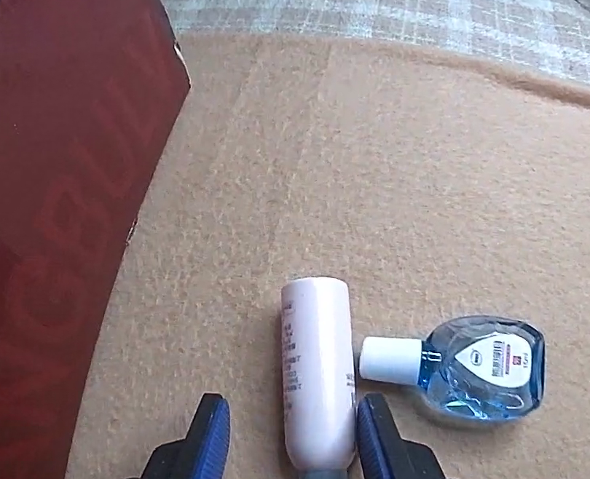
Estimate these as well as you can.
distance between point (526, 349) and the small blue bottle at (479, 368):
16 millimeters
depth at point (526, 349):
115 millimeters
range to the small blue bottle at (479, 368):
115 millimeters
point (204, 191) depth estimate:
172 millimeters
